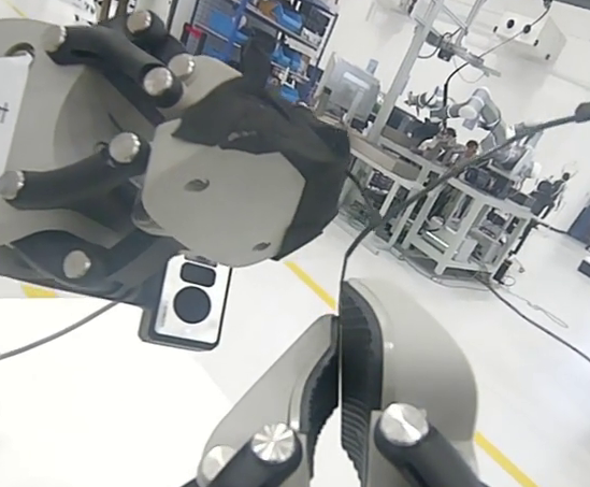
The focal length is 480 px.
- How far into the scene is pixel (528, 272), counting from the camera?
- 5.24 m
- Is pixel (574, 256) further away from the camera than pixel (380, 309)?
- yes
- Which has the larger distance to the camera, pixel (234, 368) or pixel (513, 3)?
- pixel (513, 3)
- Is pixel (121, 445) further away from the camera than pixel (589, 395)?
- no
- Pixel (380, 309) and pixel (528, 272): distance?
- 5.79 m
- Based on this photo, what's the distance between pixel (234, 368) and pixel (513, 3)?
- 5.54 m
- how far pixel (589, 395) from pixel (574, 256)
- 3.91 m
